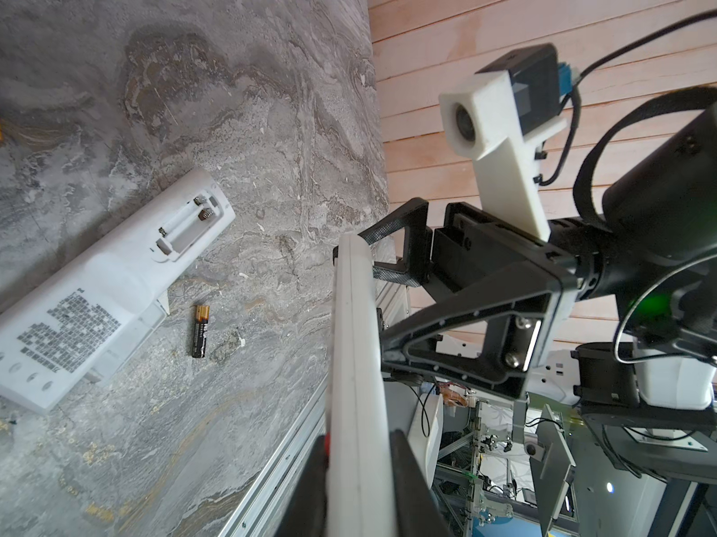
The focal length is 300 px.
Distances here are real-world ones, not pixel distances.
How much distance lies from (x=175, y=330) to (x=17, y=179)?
0.427 ft

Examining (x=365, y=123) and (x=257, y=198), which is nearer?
(x=257, y=198)

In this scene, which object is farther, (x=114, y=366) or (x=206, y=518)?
(x=206, y=518)

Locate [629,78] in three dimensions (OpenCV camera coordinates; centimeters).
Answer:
(46.5, -30.5, 52.7)

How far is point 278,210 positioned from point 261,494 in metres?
0.31

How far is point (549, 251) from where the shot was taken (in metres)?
0.15

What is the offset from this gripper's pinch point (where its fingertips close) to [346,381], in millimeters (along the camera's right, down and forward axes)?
(-3, -20, 1)

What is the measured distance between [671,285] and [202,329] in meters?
0.35

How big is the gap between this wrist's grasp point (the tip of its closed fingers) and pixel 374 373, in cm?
2.3

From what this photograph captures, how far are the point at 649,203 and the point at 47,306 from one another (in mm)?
330

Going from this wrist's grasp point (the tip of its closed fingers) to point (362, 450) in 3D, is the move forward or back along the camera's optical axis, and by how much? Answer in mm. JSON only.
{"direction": "back", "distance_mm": 18}

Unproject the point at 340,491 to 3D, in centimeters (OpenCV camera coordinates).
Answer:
(-0.4, 4.7, 6.6)

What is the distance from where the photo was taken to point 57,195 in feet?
0.60

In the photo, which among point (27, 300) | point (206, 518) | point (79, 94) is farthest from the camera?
point (206, 518)

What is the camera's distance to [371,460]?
73 millimetres

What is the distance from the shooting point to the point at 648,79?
0.52m

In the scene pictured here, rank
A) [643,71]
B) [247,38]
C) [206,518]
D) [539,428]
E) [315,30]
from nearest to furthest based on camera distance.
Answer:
[206,518] < [247,38] < [315,30] < [643,71] < [539,428]

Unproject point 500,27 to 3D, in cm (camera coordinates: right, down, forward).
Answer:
(26.1, -41.4, 56.8)

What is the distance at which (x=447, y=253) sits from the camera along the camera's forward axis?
22.3cm

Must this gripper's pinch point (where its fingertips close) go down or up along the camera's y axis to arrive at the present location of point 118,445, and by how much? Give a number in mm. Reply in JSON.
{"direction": "down", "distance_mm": 65}

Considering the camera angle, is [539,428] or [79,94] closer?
[79,94]

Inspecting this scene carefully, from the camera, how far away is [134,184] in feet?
0.72

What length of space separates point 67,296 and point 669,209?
1.075 ft

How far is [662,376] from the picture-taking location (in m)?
0.32

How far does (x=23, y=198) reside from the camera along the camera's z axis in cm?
16.9

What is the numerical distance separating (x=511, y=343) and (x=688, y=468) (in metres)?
0.73

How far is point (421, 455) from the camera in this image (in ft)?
2.60
